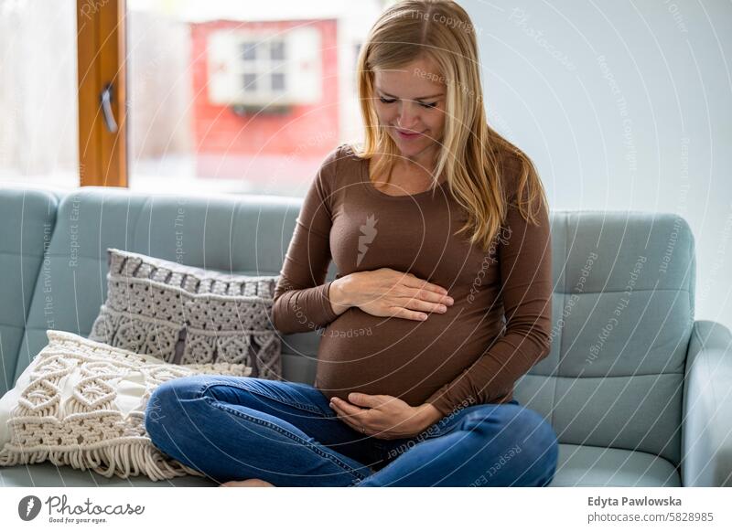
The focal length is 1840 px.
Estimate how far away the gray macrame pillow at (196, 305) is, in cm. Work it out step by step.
Edge pixels: (93, 322), (281, 356)
Physical size ~ 31.4 cm
Apparent size = sqrt((281 - 93)**2 + (356 - 322)**2) = 191 px
Distance = focal length * physical size / apparent size = 1840 * 31.4 / 191 = 302.5 cm
